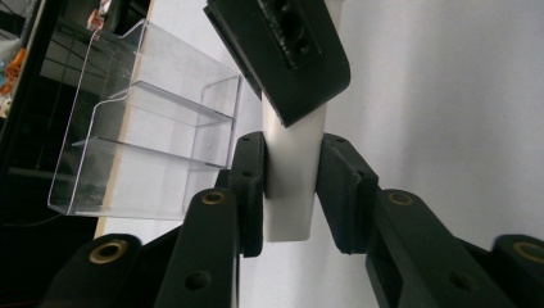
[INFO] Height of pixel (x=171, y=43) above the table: 67 millimetres.
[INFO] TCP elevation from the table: 57 millimetres.
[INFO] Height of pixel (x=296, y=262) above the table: 0 millimetres.
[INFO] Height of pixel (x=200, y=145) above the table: 30 millimetres.
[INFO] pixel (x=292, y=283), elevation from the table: 0 millimetres.
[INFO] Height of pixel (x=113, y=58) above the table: 84 millimetres.
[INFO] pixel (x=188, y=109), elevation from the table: 45 millimetres.
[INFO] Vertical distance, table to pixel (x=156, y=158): 62 millimetres.
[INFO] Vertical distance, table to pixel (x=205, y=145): 26 millimetres.
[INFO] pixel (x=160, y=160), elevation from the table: 58 millimetres.
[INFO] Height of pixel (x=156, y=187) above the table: 57 millimetres.
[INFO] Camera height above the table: 145 millimetres.
